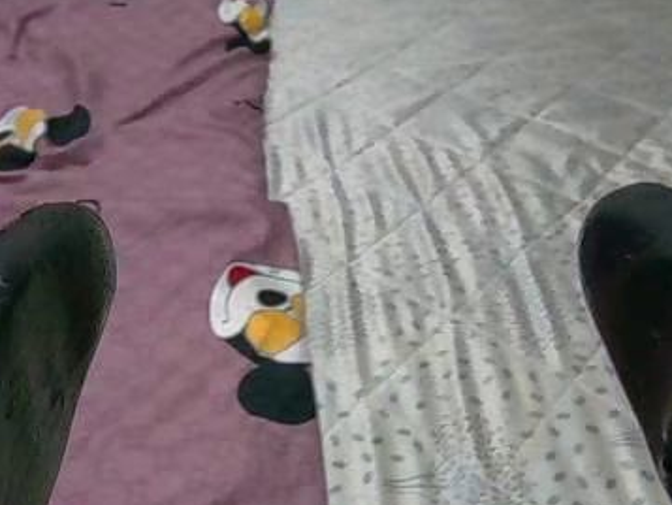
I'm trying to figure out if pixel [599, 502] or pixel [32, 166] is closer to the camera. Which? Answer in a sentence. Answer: Out of pixel [599, 502] and pixel [32, 166], closest to the camera is pixel [599, 502].
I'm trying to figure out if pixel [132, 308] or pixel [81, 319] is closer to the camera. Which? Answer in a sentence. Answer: Out of pixel [132, 308] and pixel [81, 319], closest to the camera is pixel [81, 319].
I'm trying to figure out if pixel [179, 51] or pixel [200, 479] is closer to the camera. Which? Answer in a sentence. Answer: Out of pixel [179, 51] and pixel [200, 479], closest to the camera is pixel [200, 479].
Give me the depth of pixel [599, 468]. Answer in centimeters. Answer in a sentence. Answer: The camera is separated from pixel [599, 468] by 47.8 centimetres.
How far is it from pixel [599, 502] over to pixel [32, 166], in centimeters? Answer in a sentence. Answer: In the real scene, pixel [599, 502] and pixel [32, 166] are separated by 49.5 centimetres, point to point.
